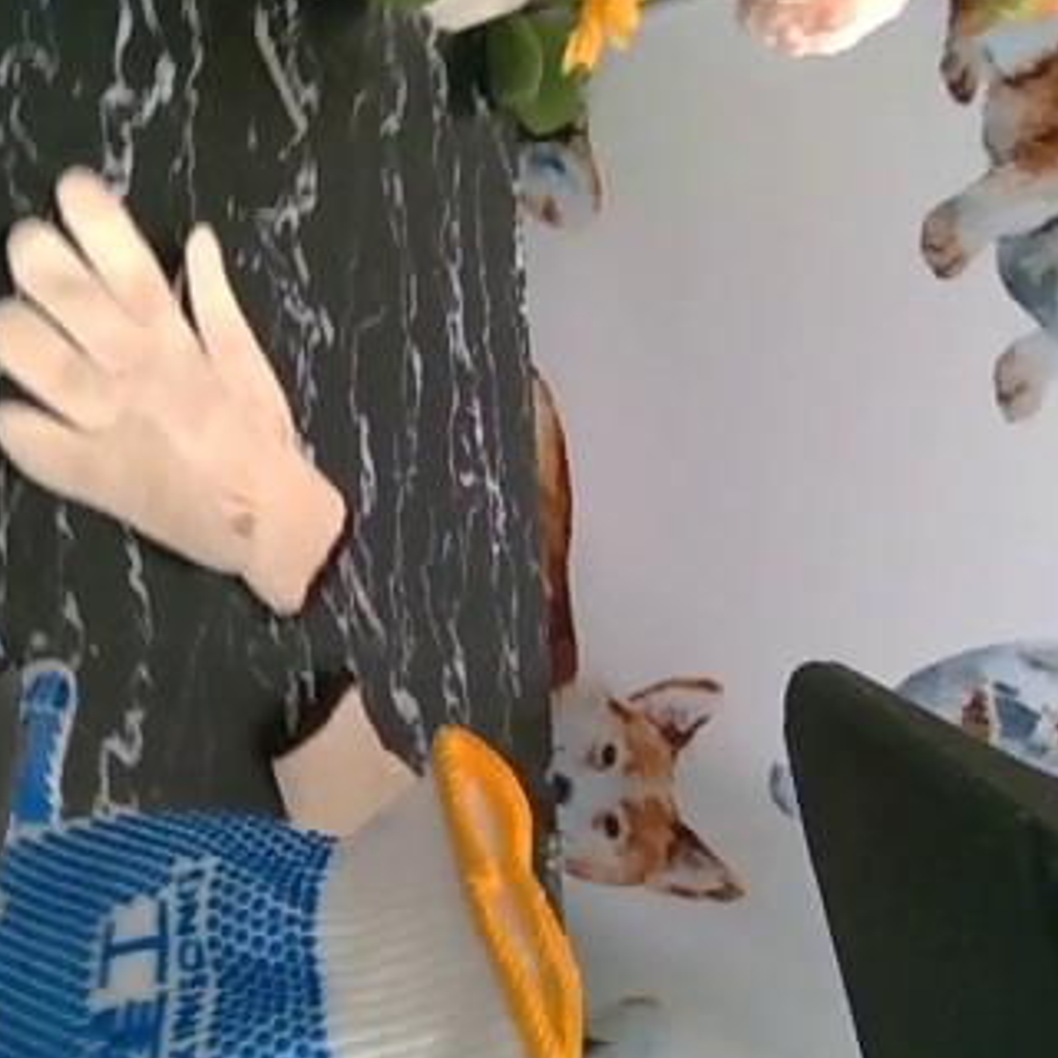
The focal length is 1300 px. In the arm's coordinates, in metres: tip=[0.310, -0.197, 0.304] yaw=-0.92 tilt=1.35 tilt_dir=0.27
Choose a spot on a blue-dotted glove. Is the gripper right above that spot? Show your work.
Blue-dotted glove: at (186, 976)
Going straight down, the gripper lands: left of the picture
Error right in the picture ≈ 0.091 m
Error up in the picture ≈ -0.042 m
Picture right, in the arm's axes = (cos(yaw), sin(yaw)) = (cos(-0.92), sin(-0.92)) = (0.606, -0.796)
Picture up, in the arm's axes = (-sin(yaw), cos(yaw)) = (0.796, 0.606)
Move = error right × picture right + error up × picture up = 0.091 × (0.606, -0.796) + (-0.042) × (0.796, 0.606) = (0.022, -0.098) m
Goal = tip + move = (0.310, -0.197) + (0.022, -0.098) = (0.332, -0.295) m
Length of the move = √(0.022² + (-0.098)²) = 0.100 m
Lined up (within 0.02 m)? 0.100 ≥ 0.02, so no
